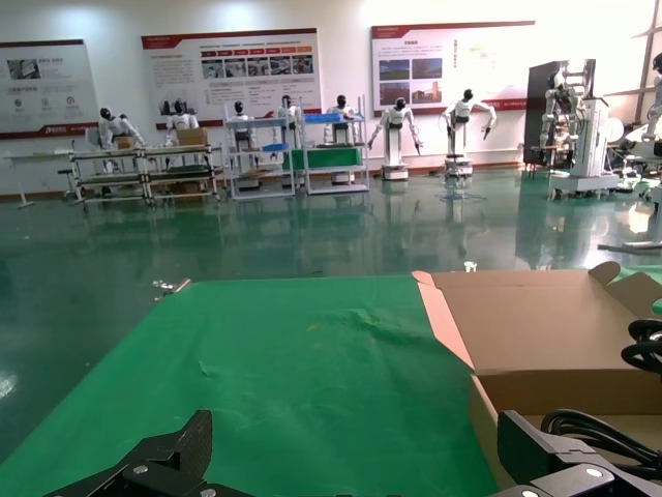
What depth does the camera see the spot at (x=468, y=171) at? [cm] about 580.7cm
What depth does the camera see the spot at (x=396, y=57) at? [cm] about 571.3cm
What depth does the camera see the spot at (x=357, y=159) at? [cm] about 525.9cm
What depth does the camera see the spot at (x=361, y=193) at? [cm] about 513.4cm
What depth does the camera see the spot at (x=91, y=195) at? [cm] about 559.9cm
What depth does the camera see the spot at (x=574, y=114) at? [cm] about 500.0cm
